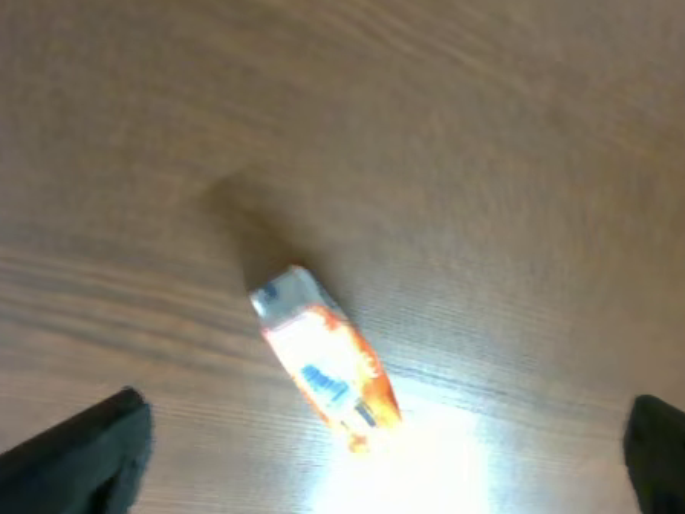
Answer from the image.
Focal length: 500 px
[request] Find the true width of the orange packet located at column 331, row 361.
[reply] About 30 millimeters
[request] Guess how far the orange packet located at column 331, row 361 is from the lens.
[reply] About 191 millimeters
